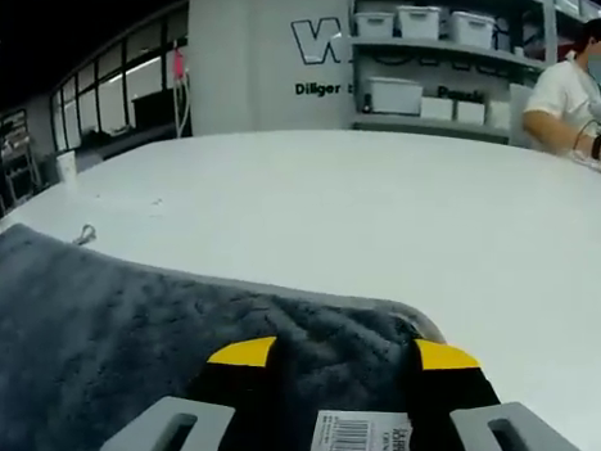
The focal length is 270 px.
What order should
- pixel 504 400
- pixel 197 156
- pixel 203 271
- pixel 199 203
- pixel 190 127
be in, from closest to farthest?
pixel 504 400 → pixel 203 271 → pixel 199 203 → pixel 197 156 → pixel 190 127

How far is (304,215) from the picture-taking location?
0.862ft

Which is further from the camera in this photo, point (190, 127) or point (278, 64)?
point (190, 127)

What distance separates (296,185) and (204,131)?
8.612 ft

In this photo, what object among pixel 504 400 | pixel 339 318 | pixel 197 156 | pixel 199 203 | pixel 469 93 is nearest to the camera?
pixel 504 400

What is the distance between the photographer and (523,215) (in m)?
0.23

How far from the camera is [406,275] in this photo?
0.17 metres

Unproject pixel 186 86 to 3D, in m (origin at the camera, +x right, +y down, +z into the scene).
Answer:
(-1.175, -1.350, 2.288)

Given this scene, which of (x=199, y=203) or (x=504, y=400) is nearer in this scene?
(x=504, y=400)

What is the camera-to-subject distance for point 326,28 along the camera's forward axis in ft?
6.57

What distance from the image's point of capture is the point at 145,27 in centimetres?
281.0

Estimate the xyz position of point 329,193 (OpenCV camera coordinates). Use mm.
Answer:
(33, -37, 311)

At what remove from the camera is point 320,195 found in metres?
0.31

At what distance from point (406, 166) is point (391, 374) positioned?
1.191ft

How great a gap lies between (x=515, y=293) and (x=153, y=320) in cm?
23.0

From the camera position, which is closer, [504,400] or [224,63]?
[504,400]

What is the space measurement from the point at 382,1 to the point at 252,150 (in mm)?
2235

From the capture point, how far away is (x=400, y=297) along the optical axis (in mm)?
151

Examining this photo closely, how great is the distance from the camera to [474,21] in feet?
3.72

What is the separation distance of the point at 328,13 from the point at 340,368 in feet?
8.87

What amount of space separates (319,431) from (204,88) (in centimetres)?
289.3

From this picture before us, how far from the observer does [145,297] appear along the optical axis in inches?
6.28

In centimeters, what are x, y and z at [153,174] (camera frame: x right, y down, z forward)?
(-30.3, -10.1, 49.0)
